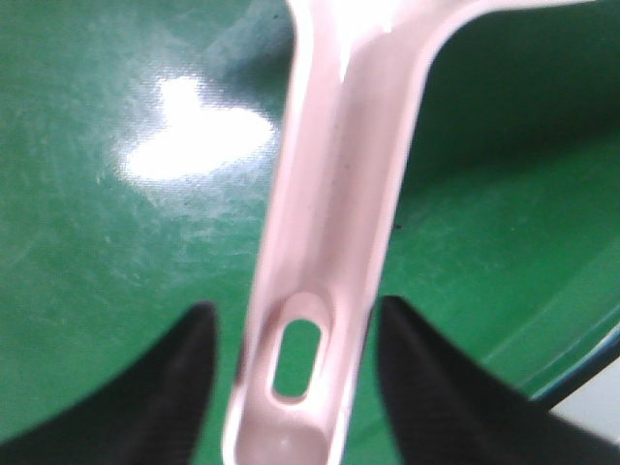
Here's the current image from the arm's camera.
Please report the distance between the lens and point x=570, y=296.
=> 203 millimeters
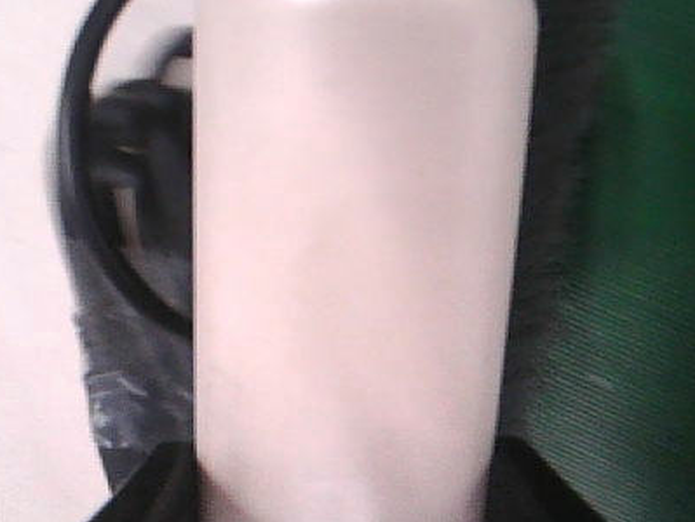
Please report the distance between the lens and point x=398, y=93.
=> 98 millimeters
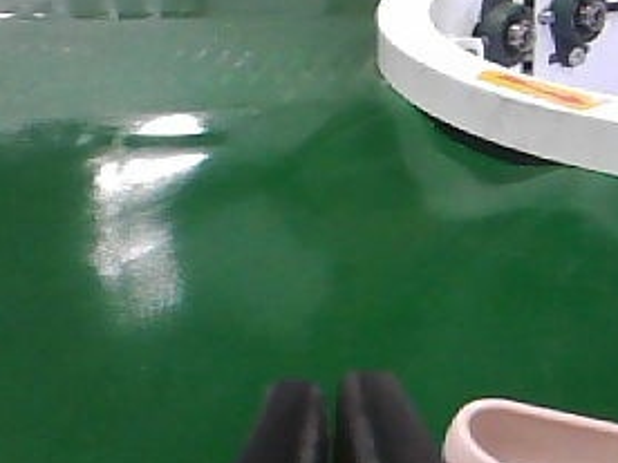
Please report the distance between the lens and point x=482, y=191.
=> 599 millimeters
